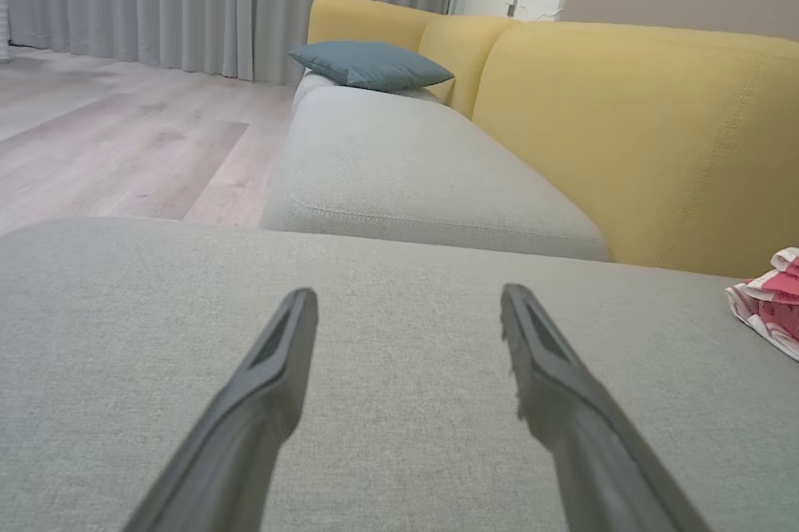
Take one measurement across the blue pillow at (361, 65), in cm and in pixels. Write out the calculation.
Physical size ≈ 56.8 cm
Opposite edges: (301, 63), (448, 69)
Apparent size = √((448 − 301)² + (69 − 63)²) = 147 px
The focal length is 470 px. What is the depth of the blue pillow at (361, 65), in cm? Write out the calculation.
Depth = focal length × physical size / apparent size = 470 × 56.8 / 147 = 181.6 cm
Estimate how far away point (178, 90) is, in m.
2.730
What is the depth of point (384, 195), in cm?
70.3
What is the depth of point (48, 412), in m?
0.239
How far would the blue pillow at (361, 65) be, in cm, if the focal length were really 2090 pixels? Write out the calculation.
Depth = focal length × physical size / apparent size = 2090 × 56.8 / 147 = 807.6 cm
